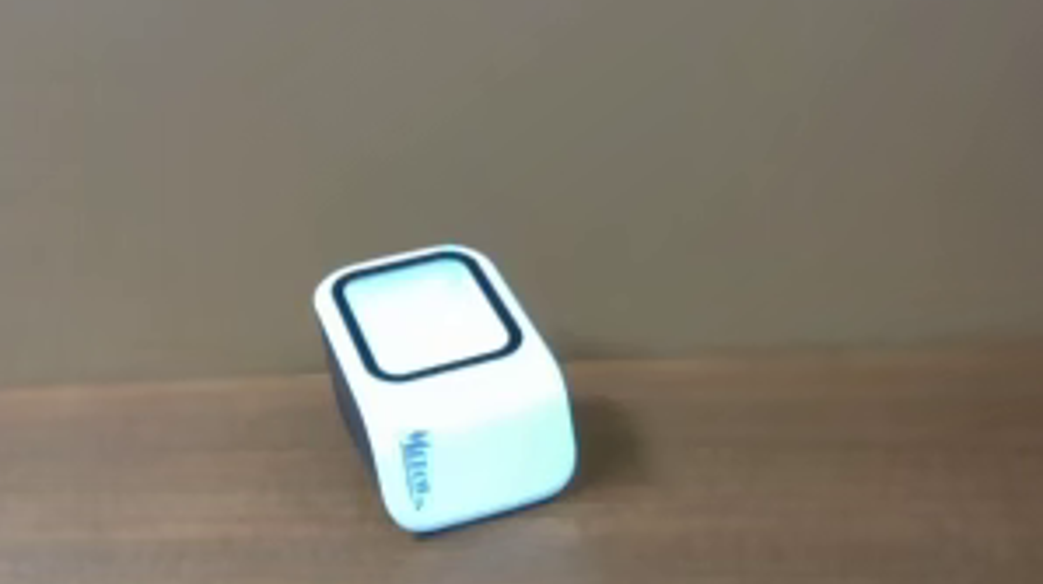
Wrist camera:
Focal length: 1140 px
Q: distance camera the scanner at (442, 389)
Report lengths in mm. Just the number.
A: 485
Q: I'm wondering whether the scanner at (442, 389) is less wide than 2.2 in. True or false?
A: false
